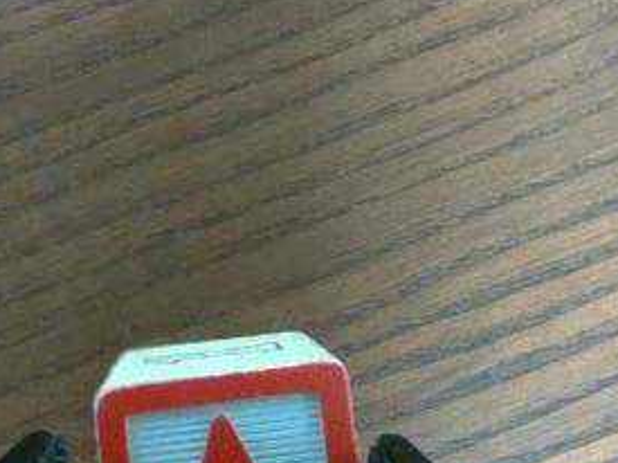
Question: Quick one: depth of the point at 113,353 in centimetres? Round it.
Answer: ~11 cm.

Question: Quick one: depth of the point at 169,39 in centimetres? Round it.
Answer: ~11 cm.

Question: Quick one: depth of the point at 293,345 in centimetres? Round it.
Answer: ~10 cm.

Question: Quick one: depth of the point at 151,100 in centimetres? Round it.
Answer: ~11 cm.

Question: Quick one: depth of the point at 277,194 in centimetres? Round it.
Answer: ~12 cm.

